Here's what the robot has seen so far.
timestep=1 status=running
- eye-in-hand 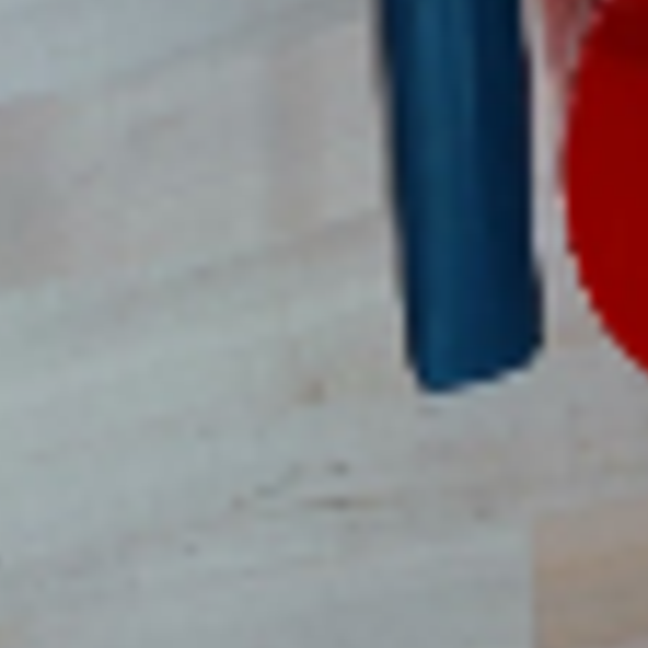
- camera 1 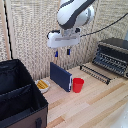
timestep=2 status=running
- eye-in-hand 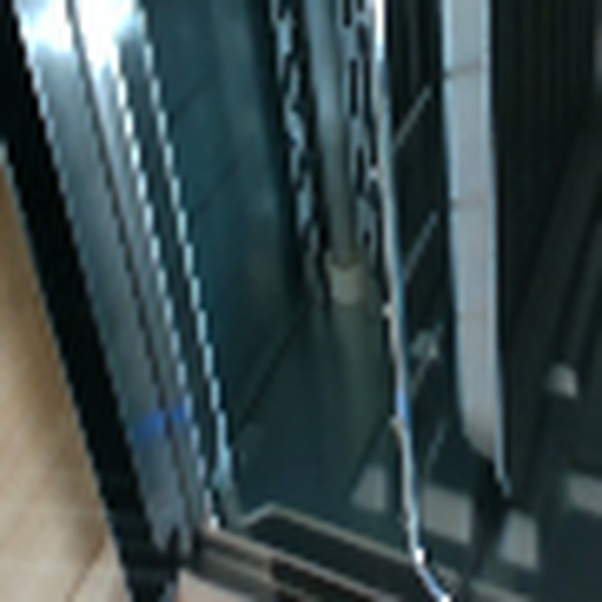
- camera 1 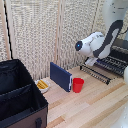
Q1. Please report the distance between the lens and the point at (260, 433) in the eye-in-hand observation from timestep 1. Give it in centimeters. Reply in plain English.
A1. The camera sees the point at (260, 433) in the eye-in-hand observation from timestep 1 at a depth of 33.9 cm.

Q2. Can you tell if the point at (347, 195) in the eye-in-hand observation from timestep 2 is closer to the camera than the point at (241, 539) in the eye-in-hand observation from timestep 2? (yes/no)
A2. no

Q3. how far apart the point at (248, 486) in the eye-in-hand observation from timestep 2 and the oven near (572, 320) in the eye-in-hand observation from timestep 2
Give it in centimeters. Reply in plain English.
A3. The real-world distance between the point at (248, 486) in the eye-in-hand observation from timestep 2 and the oven near (572, 320) in the eye-in-hand observation from timestep 2 is approximately 12.4 cm.

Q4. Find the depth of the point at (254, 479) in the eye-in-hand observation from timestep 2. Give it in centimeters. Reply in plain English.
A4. The distance from the camera to the point at (254, 479) in the eye-in-hand observation from timestep 2 is 26.4 cm.

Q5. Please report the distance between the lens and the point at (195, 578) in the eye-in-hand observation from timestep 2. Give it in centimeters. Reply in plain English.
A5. The point at (195, 578) in the eye-in-hand observation from timestep 2 is at a depth of 25.6 cm.

